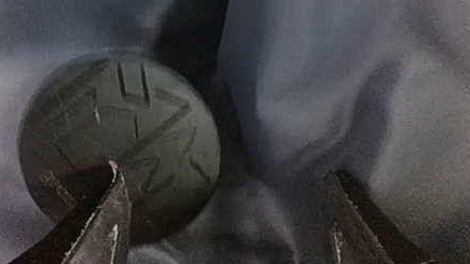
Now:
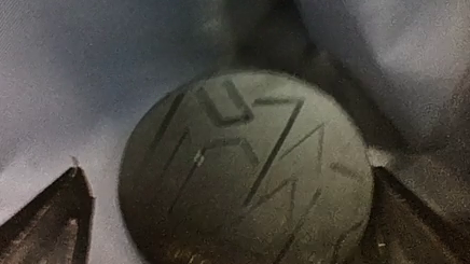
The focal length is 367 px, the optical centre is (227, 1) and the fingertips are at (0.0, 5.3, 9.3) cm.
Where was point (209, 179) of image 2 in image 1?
[96, 133]
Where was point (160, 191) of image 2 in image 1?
[54, 126]
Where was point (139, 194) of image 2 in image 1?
[38, 122]
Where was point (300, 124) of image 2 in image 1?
[181, 122]
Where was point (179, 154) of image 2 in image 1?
[81, 105]
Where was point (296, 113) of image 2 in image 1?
[181, 113]
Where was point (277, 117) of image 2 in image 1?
[165, 108]
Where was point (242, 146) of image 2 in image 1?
[130, 118]
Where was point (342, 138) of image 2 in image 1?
[206, 145]
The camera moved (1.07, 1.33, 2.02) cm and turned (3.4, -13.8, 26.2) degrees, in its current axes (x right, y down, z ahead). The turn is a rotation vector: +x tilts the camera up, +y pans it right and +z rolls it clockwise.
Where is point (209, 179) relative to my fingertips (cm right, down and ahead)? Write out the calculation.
Same point in image 1: (96, 133)
Lens distortion: too large to triangulate
Depth ≈ 8.0 cm
Right of the camera ≈ -0.4 cm
Down from the camera ≈ 4.2 cm
Offset = (right, down, depth) - fingertips = (-0.4, 4.2, 8.0) - (0.0, 5.3, 9.3) = (-0.4, -1.1, -1.3) cm
Between the fingers? maybe
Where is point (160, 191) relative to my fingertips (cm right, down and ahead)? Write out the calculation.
Same point in image 1: (54, 126)
Lens distortion: too large to triangulate
Depth ≈ 8.0 cm
Right of the camera ≈ -1.6 cm
Down from the camera ≈ 4.6 cm
Offset = (right, down, depth) - fingertips = (-1.6, 4.6, 8.0) - (0.0, 5.3, 9.3) = (-1.6, -0.7, -1.3) cm
Between the fingers? maybe
